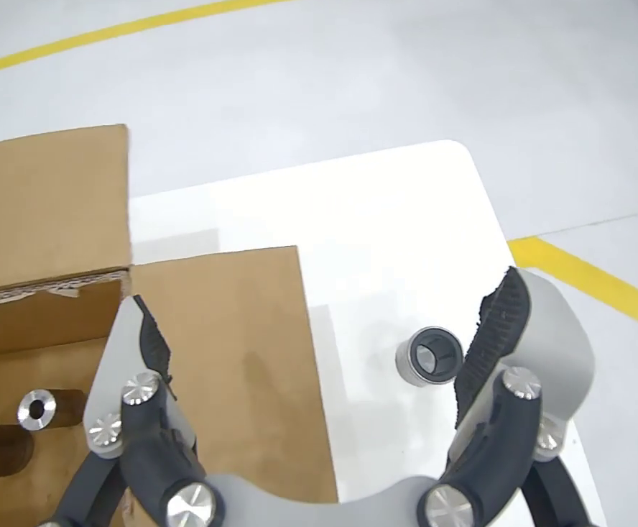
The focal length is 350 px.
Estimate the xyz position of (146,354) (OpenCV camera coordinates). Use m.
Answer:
(-0.049, 0.026, 0.095)

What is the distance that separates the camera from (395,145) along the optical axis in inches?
47.39

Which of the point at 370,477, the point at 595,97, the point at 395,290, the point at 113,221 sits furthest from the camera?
the point at 595,97

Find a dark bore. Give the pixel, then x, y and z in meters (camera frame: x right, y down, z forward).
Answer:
[427,358], at (0.098, 0.088, 0.308)

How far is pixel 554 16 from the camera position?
57.05 inches

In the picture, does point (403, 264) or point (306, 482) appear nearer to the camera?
point (306, 482)

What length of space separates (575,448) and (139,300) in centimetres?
42.2

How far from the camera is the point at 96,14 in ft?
5.190

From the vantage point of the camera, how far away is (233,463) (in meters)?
0.196

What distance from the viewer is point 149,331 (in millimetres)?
104

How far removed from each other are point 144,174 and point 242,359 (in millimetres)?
1206

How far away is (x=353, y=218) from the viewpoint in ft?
1.413

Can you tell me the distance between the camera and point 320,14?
1.490 meters

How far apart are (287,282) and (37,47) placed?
2047 mm

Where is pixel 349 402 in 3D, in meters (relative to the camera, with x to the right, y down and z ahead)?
(0.029, 0.147, 0.354)

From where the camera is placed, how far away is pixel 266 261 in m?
0.243

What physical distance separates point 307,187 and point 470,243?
0.711ft

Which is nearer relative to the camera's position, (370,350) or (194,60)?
(370,350)
